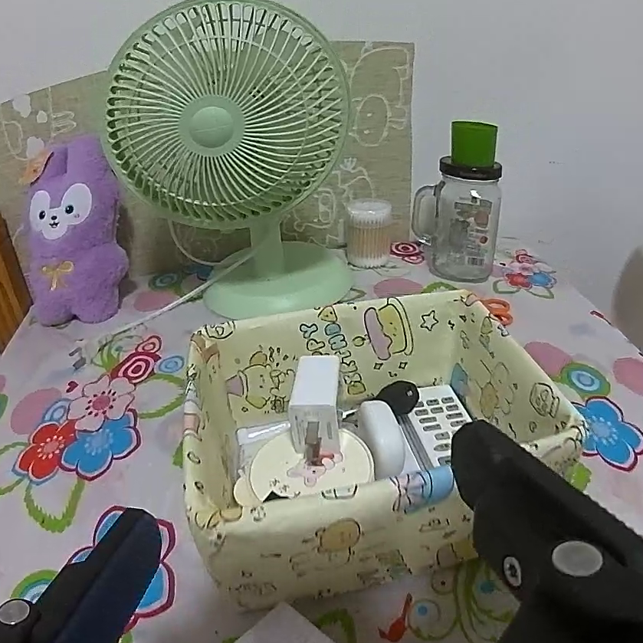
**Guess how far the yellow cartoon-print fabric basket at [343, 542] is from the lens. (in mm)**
201 millimetres

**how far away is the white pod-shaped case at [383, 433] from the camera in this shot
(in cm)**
29.0 centimetres

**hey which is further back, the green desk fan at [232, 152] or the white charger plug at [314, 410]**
The green desk fan

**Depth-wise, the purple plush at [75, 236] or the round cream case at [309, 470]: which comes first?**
The round cream case

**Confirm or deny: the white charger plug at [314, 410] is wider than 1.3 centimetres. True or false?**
True

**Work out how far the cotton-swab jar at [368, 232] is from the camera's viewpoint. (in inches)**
21.7 inches

